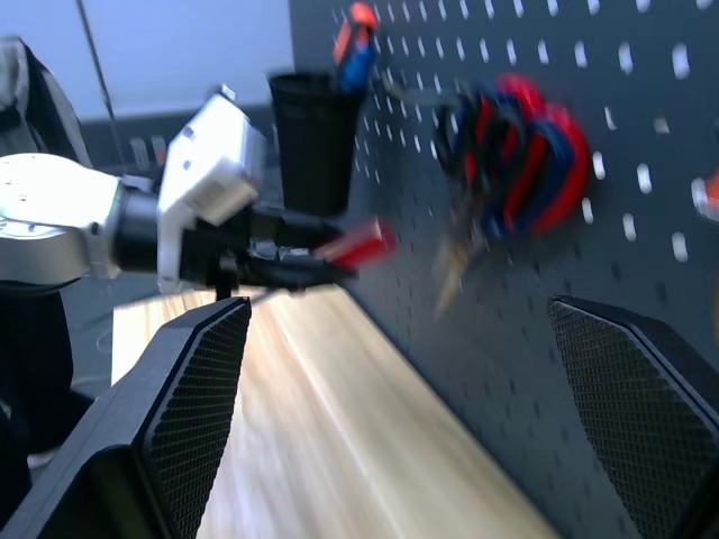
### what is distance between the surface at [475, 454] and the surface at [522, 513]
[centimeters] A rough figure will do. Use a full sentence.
As the crow flies, the surface at [475, 454] to the surface at [522, 513] is 6 centimeters.

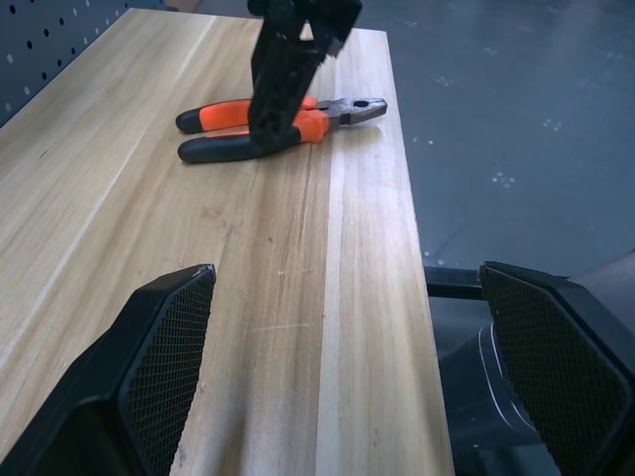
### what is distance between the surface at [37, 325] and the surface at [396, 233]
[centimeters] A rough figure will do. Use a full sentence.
As the crow flies, the surface at [37, 325] to the surface at [396, 233] is 19 centimeters.

